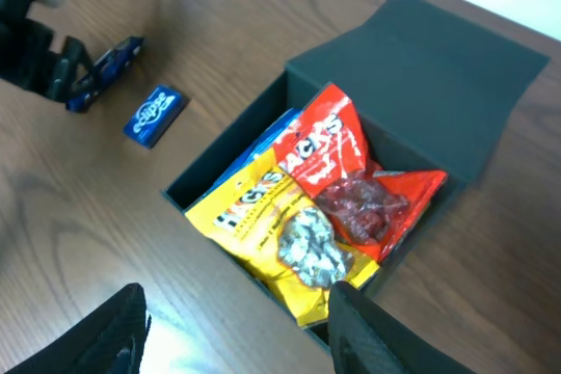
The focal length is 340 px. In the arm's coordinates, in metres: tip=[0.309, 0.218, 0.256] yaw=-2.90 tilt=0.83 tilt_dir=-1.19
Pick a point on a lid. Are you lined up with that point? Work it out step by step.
Lid: pixel (435, 77)
Where the gripper would land, going straight down: (272, 319)
Offset right in the picture ≈ 0.206 m
Offset up in the picture ≈ 0.271 m
Picture right, in the arm's axes = (cos(yaw), sin(yaw)) = (cos(-2.90), sin(-2.90)) = (-0.971, -0.239)
Picture up, in the arm's axes = (-sin(yaw), cos(yaw)) = (0.239, -0.971)
Move = offset right × picture right + offset up × picture up = 0.206 × (-0.971, -0.239) + 0.271 × (0.239, -0.971) = (-0.135, -0.312) m
New position = tip + move = (0.309, 0.218) + (-0.135, -0.312) = (0.174, -0.094) m
Length of the move = √((-0.135)² + (-0.312)²) = 0.340 m
Lined up (within 0.02 m)? 0.340 ≥ 0.02, so no
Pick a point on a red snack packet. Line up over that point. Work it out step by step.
Red snack packet: pixel (373, 201)
Where the gripper would land, going straight down: (272, 319)
Offset right in the picture ≈ 0.096 m
Offset up in the picture ≈ 0.099 m
Picture right, in the arm's axes = (cos(yaw), sin(yaw)) = (cos(-2.90), sin(-2.90)) = (-0.971, -0.239)
Picture up, in the arm's axes = (-sin(yaw), cos(yaw)) = (0.239, -0.971)
Move = offset right × picture right + offset up × picture up = 0.096 × (-0.971, -0.239) + 0.099 × (0.239, -0.971) = (-0.070, -0.119) m
New position = tip + move = (0.309, 0.218) + (-0.070, -0.119) = (0.239, 0.099) m
Length of the move = √((-0.070)² + (-0.119)²) = 0.138 m
Already lined up (within 0.02 m)? 0.138 ≥ 0.02, so no
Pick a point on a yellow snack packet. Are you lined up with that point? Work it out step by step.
Yellow snack packet: pixel (258, 214)
Where the gripper would land, going straight down: (272, 319)
Offset right in the picture ≈ -0.006 m
Offset up in the picture ≈ 0.085 m
Picture right, in the arm's axes = (cos(yaw), sin(yaw)) = (cos(-2.90), sin(-2.90)) = (-0.971, -0.239)
Picture up, in the arm's axes = (-sin(yaw), cos(yaw)) = (0.239, -0.971)
Move = offset right × picture right + offset up × picture up = -0.006 × (-0.971, -0.239) + 0.085 × (0.239, -0.971) = (0.026, -0.081) m
New position = tip + move = (0.309, 0.218) + (0.026, -0.081) = (0.335, 0.137) m
Length of the move = √(0.026² + (-0.081)²) = 0.085 m
Lined up (within 0.02 m)? 0.085 ≥ 0.02, so no
